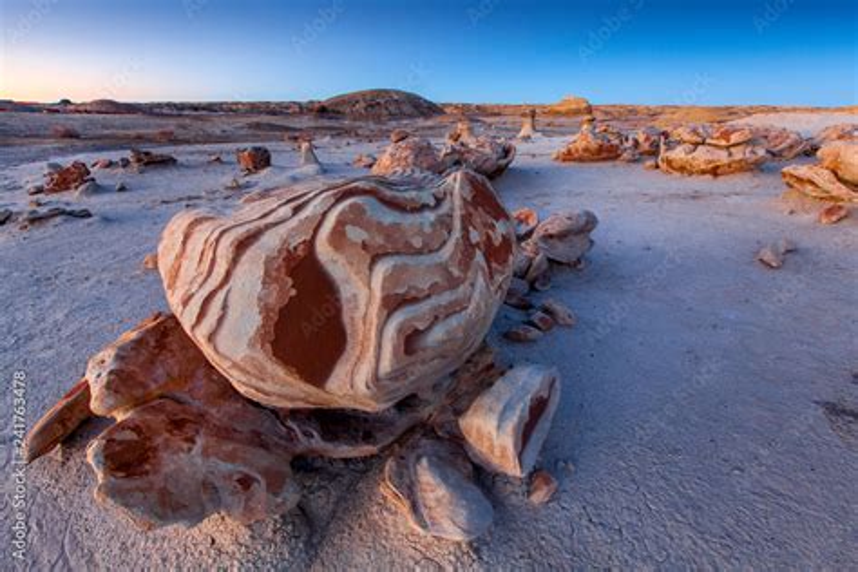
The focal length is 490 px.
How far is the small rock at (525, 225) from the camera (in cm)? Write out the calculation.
Edges: (524, 207), (524, 239)
Actual span ≈ 25.4 cm
Apparent span = 239 - 207 = 32 px
Distance = focal length * actual span / apparent span = 490 * 25.4 / 32 = 388.9 cm
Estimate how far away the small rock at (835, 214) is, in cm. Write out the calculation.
Edges: (817, 214), (849, 214)
Actual span ≈ 26.4 cm
Apparent span = 849 - 817 = 32 px
Distance = focal length * actual span / apparent span = 490 * 26.4 / 32 = 404.2 cm
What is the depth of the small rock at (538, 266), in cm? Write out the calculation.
Edges: (545, 255), (529, 284)
Actual span ≈ 22.4 cm
Apparent span = sqrt((545 - 529)^2 + (284 - 255)^2) = 33 px
Distance = focal length * actual span / apparent span = 490 * 22.4 / 33 = 332.6 cm
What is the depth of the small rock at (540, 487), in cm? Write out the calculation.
Edges: (540, 469), (540, 505)
Actual span ≈ 12.2 cm
Apparent span = 505 - 469 = 36 px
Distance = focal length * actual span / apparent span = 490 * 12.2 / 36 = 166.1 cm
